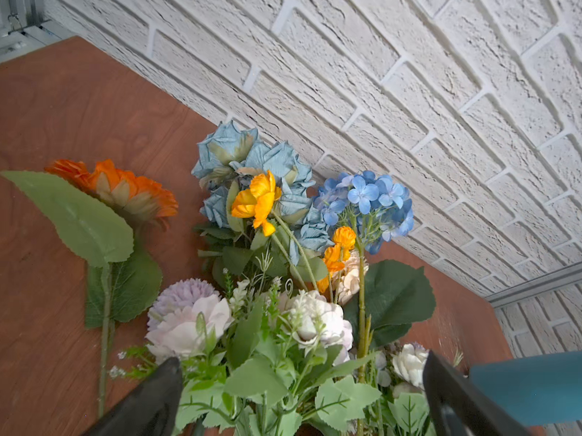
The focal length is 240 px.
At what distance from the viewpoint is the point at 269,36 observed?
37.2cm

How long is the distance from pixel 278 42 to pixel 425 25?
0.21 m

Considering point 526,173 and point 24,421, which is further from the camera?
point 526,173

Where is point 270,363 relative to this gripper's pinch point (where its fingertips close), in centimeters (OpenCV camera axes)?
(-1.9, 5.0, 9.2)

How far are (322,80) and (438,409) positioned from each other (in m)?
0.42

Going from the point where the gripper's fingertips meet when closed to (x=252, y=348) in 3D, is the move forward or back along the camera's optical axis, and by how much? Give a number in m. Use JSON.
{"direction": "forward", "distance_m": 0.087}

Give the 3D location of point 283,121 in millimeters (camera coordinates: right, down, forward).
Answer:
(-12, -162, 453)

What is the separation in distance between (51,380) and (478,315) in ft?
2.71

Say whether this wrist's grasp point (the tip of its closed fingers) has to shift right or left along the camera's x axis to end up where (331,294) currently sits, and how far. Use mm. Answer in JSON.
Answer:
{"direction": "right", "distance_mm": 53}

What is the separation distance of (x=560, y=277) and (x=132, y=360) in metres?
0.97

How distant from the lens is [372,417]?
0.27m

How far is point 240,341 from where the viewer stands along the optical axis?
0.19 metres

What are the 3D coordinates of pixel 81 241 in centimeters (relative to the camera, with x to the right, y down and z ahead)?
(-18.2, 1.9, 22.4)

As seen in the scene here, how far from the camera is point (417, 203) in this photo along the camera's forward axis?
0.54m

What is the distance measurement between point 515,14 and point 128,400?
516 mm

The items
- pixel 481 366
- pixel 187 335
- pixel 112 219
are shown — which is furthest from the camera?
pixel 481 366

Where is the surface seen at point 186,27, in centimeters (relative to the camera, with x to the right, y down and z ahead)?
(-15.0, -26.0, 37.8)

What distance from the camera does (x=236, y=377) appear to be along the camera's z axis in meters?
0.16

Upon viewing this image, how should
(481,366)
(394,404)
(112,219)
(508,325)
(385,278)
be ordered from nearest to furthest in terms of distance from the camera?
1. (112,219)
2. (394,404)
3. (385,278)
4. (481,366)
5. (508,325)

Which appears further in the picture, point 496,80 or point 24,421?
point 496,80

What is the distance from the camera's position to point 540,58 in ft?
1.12

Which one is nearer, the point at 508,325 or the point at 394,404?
the point at 394,404

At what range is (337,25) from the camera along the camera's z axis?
13.87 inches

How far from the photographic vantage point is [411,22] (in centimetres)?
33.8

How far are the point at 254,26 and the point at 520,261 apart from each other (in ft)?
2.67

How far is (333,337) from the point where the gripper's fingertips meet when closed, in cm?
11.9

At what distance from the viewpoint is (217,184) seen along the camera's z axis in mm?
313
